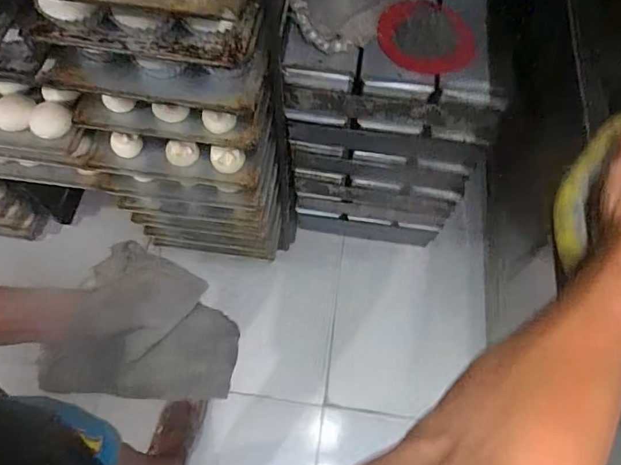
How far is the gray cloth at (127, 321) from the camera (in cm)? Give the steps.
Edge pixels: (39, 356), (238, 356)
Real size ≈ 23.0 cm
Size in pixels = 238 - 39 = 199 px
Focal length ≈ 460 px
Distance from the camera = focal length * real size / size in pixels = 460 * 23.0 / 199 = 53.2 cm
